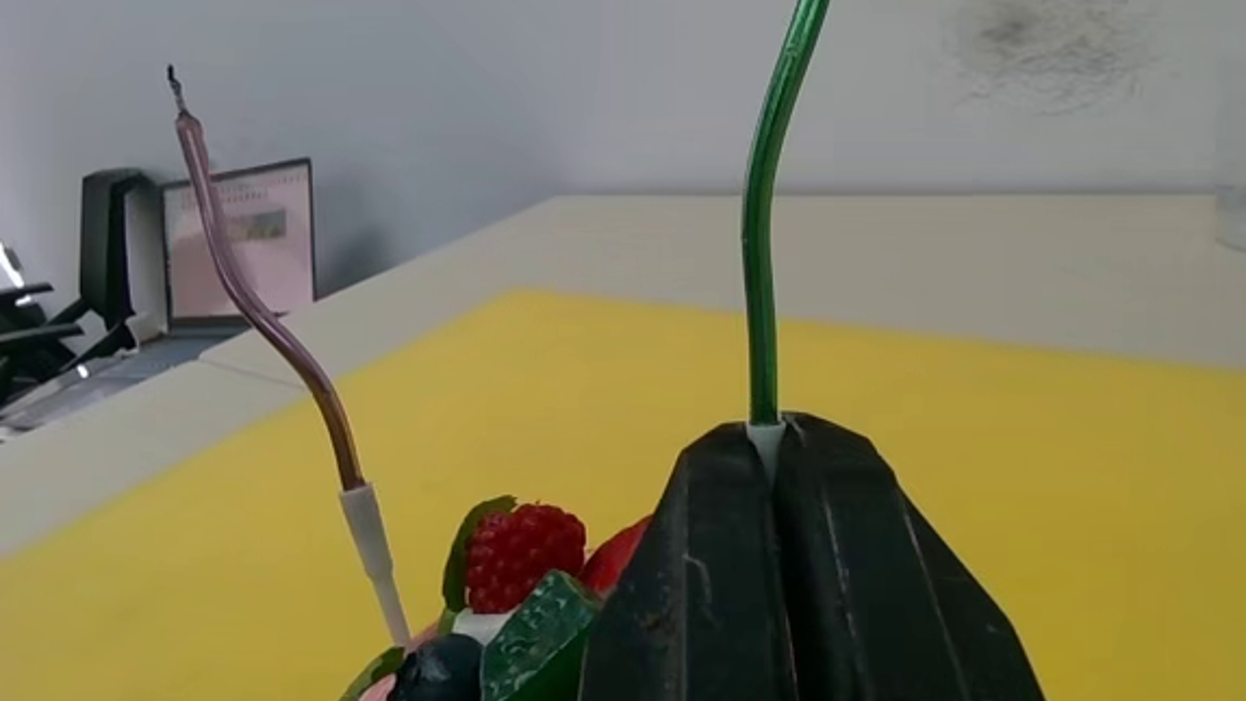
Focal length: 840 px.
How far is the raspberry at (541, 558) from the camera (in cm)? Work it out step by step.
Real size ≈ 1.7 cm
Endpoints: (467, 558), (582, 558)
Size in pixels = 582 - 467 = 115 px
Depth = focal length · real size / size in pixels = 840 · 1.7 / 115 = 12.4 cm
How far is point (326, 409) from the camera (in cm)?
14.0
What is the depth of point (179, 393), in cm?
53.6
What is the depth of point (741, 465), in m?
0.082
